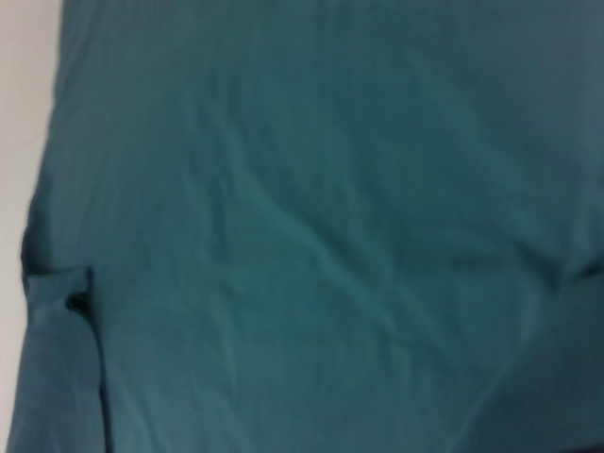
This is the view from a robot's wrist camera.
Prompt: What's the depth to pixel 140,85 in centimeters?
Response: 50.3

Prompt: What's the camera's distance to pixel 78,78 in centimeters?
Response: 57.7

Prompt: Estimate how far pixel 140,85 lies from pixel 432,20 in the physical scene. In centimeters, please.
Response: 28.1

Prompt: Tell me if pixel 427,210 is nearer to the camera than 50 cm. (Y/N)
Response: Y

